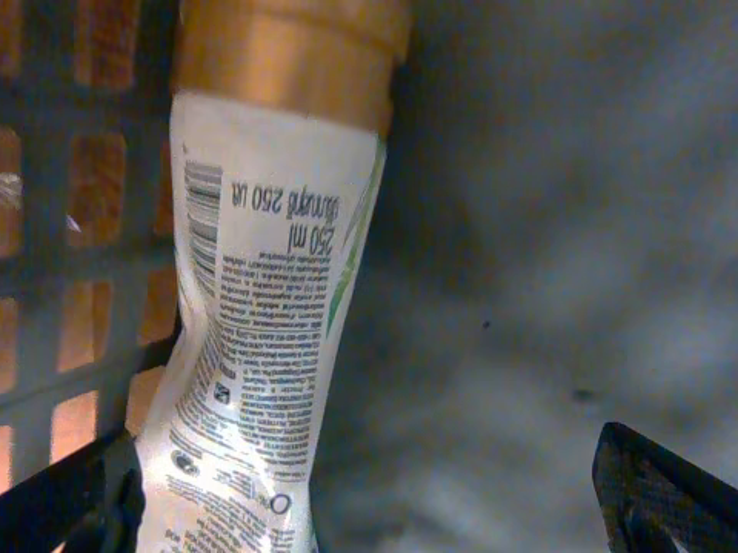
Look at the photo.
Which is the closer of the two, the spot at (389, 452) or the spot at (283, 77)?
Pretty sure it's the spot at (283, 77).
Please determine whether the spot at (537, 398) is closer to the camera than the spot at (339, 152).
no
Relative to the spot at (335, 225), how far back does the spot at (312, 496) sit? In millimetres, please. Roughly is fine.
Estimated 72 millimetres.
